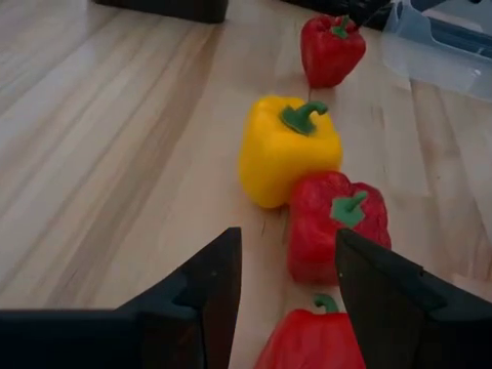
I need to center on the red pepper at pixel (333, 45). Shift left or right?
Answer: Right.
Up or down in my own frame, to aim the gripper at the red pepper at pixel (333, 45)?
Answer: Up.
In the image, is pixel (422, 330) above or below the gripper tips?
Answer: Below.
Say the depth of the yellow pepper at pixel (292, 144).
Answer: 21.7cm.
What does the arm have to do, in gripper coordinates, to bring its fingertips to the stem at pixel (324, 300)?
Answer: Right: 2.6cm, down: 7.1cm, forward: 6.1cm.
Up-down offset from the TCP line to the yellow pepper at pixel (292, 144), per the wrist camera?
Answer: Up: 0.8cm.
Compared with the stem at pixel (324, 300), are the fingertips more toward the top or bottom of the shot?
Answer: Top.
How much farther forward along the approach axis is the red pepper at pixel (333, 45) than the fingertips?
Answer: 27.8cm.
